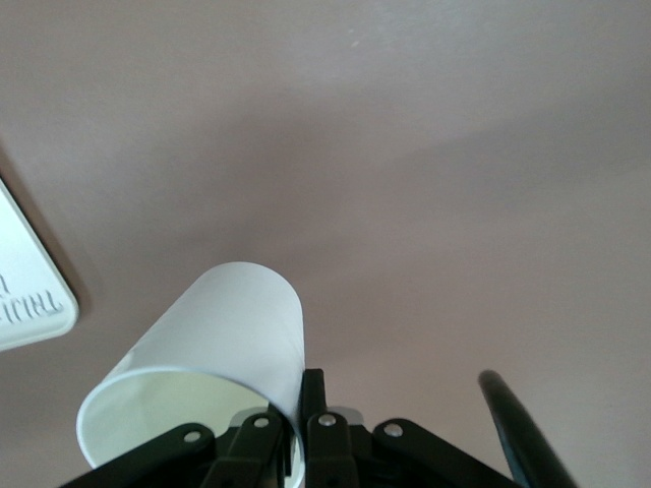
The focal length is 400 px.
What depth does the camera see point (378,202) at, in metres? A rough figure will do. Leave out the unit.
0.34
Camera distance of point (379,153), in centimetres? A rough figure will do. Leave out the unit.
32
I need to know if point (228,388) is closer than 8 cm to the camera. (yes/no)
no
